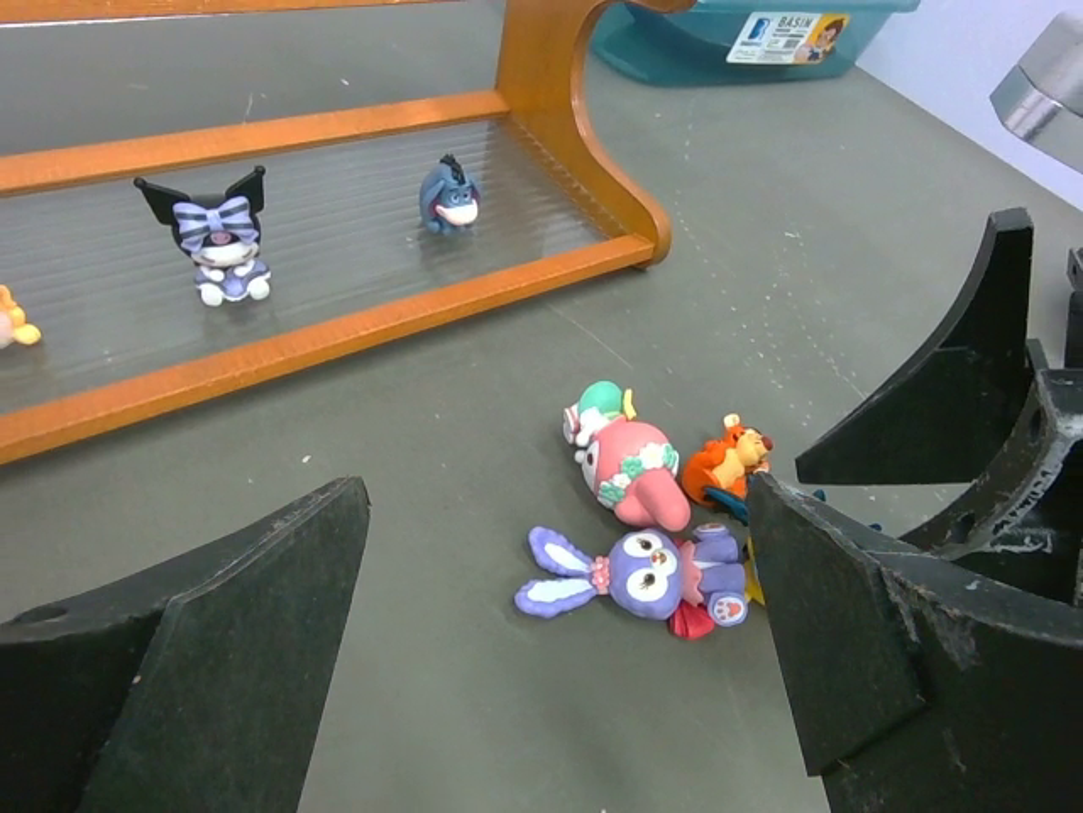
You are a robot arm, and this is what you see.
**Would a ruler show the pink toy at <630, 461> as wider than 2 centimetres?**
Yes

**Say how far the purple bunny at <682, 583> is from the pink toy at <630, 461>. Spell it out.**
Five centimetres

